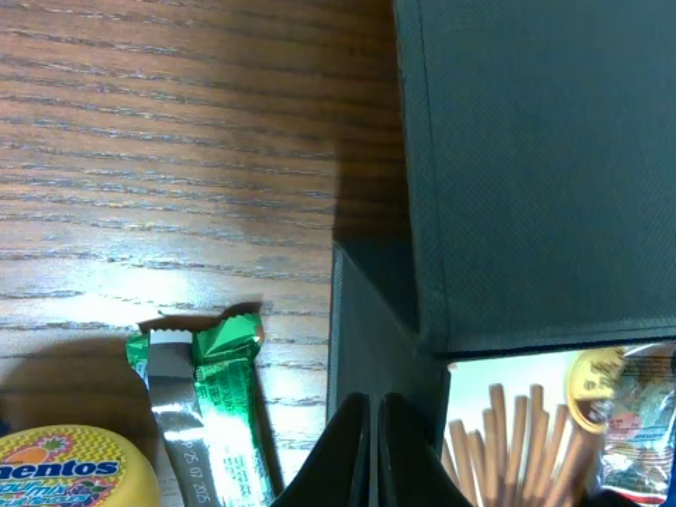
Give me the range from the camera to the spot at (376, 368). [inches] 4.3 inches
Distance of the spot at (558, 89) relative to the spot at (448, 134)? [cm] 2.6 centimeters
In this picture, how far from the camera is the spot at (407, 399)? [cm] 8.8 centimeters
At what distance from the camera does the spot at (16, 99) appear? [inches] 4.9 inches
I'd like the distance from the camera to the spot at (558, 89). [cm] 8.5 centimeters
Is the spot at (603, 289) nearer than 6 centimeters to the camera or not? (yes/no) no
